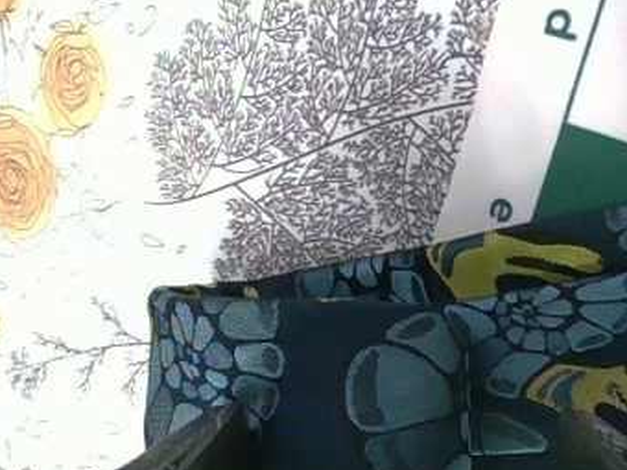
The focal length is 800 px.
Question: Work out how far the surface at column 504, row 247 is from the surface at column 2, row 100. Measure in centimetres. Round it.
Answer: 17 cm

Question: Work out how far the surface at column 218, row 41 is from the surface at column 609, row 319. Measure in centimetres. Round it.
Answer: 12 cm

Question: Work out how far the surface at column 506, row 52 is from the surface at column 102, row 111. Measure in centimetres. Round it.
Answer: 12 cm

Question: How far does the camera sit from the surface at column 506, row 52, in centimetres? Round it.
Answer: 16 cm

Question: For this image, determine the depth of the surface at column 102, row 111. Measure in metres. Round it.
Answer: 0.23 m

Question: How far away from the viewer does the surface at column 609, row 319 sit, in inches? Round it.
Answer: 6 in

